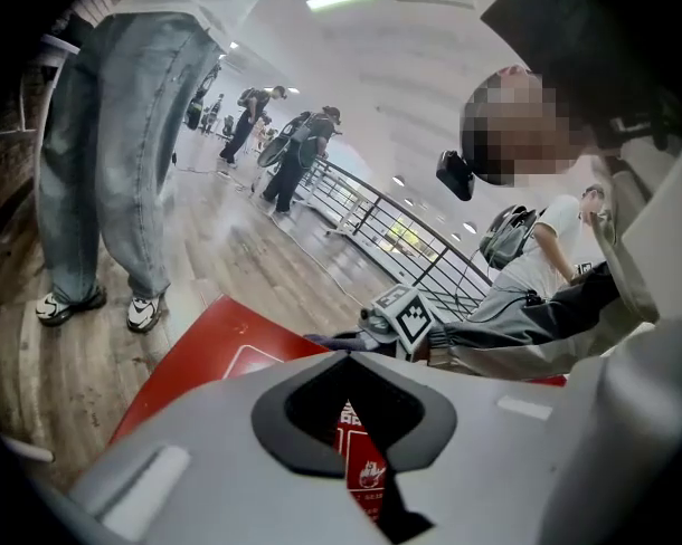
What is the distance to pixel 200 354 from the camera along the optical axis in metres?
0.090

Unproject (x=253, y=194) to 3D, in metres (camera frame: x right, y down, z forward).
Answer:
(-1.194, -1.051, 2.030)

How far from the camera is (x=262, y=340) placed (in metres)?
0.127

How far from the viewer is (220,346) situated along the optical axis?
4.05 inches

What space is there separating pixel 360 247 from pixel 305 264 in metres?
1.697

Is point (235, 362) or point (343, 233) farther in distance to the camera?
point (343, 233)

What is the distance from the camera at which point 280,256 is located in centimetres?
129.7

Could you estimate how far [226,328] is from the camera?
115 millimetres

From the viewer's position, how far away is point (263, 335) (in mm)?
130

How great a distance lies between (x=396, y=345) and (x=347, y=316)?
1016 mm

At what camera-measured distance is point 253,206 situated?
5.752 ft

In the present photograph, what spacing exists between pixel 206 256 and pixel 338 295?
0.964m

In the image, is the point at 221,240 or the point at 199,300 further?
the point at 221,240

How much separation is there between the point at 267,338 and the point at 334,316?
102.4 centimetres

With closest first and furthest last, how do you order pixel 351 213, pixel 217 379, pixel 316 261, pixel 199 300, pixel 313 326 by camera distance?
pixel 217 379
pixel 199 300
pixel 313 326
pixel 316 261
pixel 351 213

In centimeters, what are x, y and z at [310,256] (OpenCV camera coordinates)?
(-29.9, -15.8, 162.1)

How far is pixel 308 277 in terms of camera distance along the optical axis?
130.9 cm

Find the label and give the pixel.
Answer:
[368, 472]
